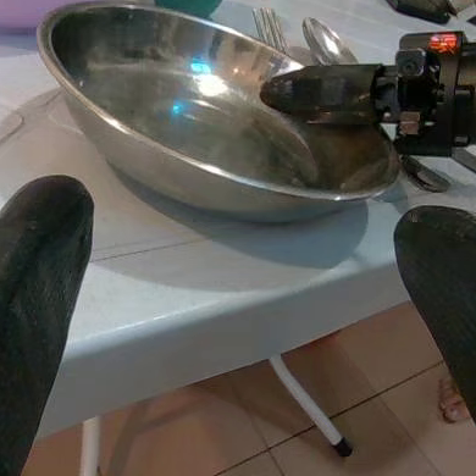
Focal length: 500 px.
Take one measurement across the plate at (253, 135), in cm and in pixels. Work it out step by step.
Physical span ≈ 13.9 cm
Opposite edges: (39, 45), (382, 190)
Apparent span = √((382 - 39)² + (190 - 45)²) = 372 px
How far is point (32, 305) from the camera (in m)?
0.069
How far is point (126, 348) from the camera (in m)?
0.145
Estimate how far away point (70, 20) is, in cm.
23.2
